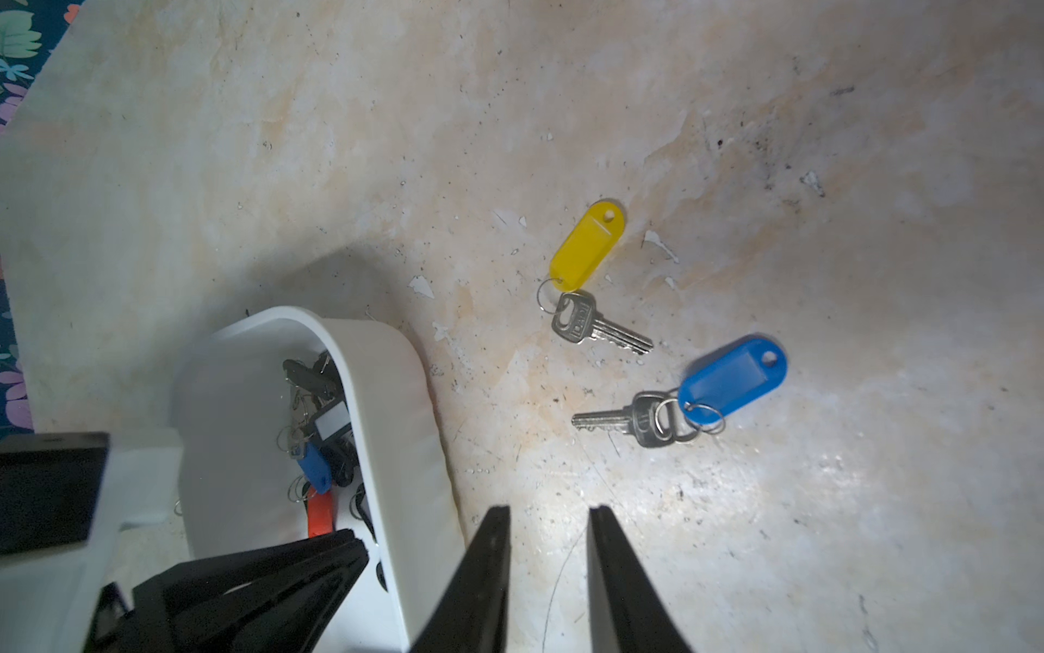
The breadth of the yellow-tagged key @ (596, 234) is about 2.1 cm.
